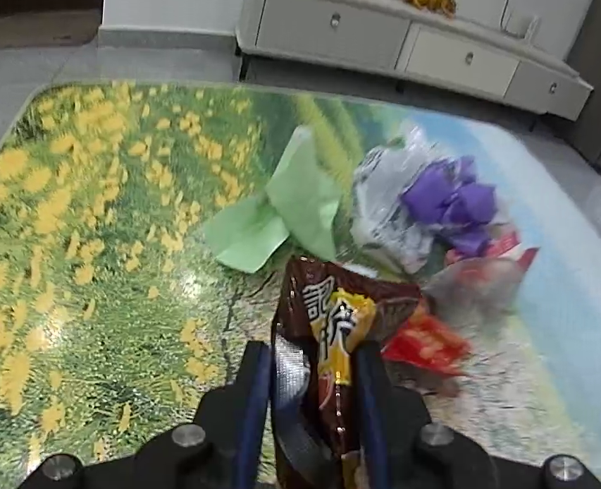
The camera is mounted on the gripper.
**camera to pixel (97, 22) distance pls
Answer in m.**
About 1.82 meters.

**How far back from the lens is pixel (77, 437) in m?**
About 0.16 meters.

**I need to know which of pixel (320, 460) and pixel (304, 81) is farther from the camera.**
Pixel (304, 81).

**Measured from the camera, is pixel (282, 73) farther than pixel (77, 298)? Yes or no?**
Yes.

